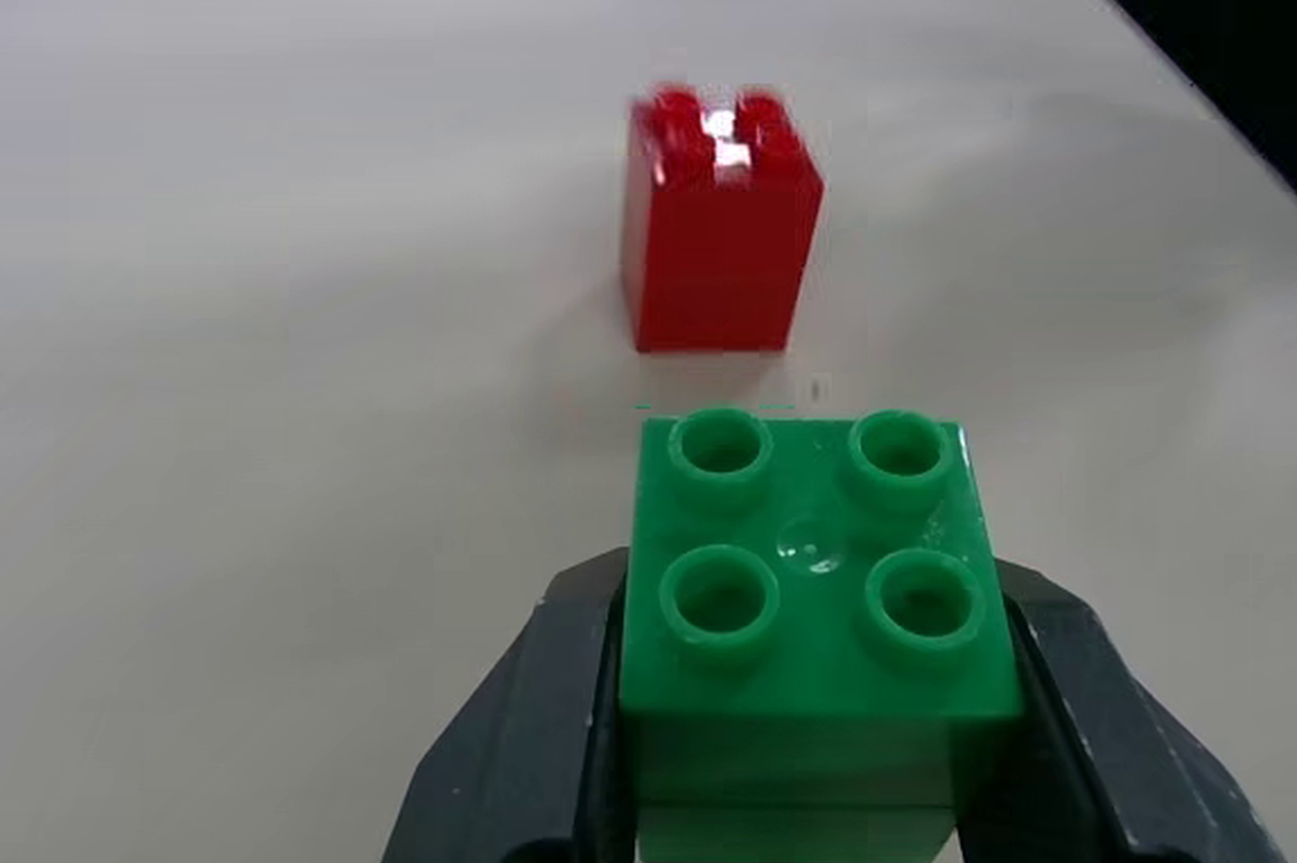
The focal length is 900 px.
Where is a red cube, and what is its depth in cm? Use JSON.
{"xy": [726, 188], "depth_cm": 16.8}
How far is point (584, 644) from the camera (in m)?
0.072
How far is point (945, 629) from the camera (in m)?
0.075
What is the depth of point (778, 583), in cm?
7.5
